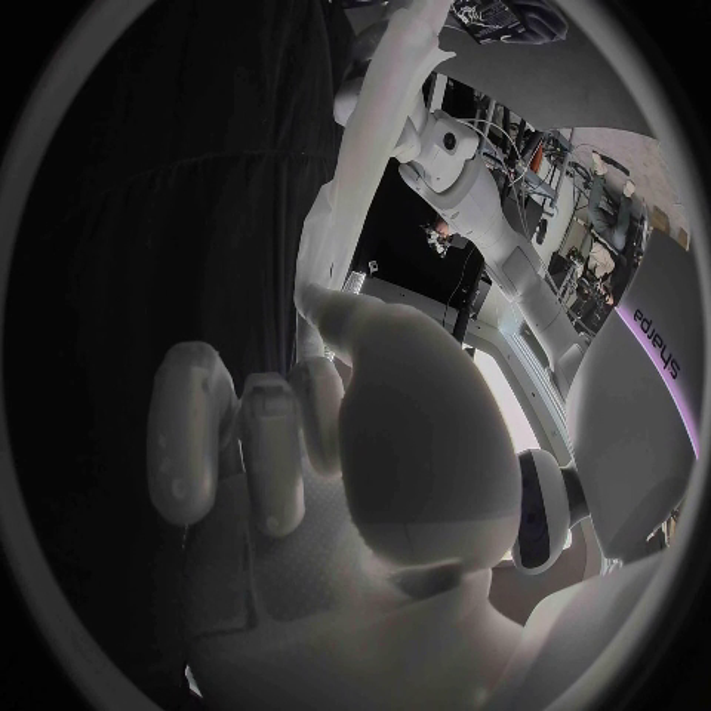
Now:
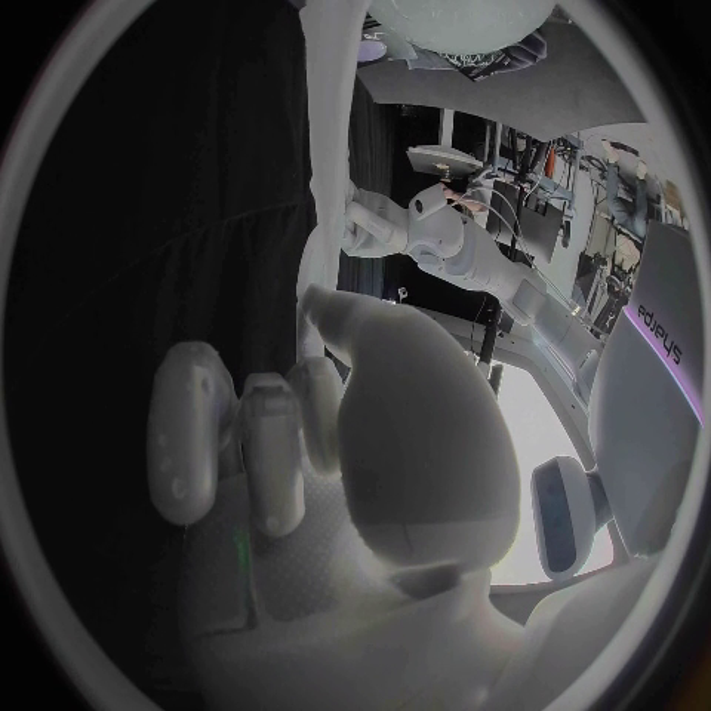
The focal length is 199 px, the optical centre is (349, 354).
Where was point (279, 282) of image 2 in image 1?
[237, 239]
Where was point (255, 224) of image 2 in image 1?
[213, 170]
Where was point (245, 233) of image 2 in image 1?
[200, 179]
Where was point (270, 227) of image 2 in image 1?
[230, 175]
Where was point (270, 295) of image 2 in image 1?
[226, 253]
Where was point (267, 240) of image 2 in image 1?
[226, 190]
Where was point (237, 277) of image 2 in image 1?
[188, 230]
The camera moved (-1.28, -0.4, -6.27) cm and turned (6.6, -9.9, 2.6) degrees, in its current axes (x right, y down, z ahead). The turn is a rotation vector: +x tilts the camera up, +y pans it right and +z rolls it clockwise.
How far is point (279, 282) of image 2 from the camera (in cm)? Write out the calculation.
Same point in image 1: (237, 239)
Lens distortion: too large to triangulate
Depth ≈ 73.2 cm
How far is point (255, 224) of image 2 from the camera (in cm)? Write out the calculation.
Same point in image 1: (213, 170)
Lens distortion: too large to triangulate
Depth ≈ 53.9 cm
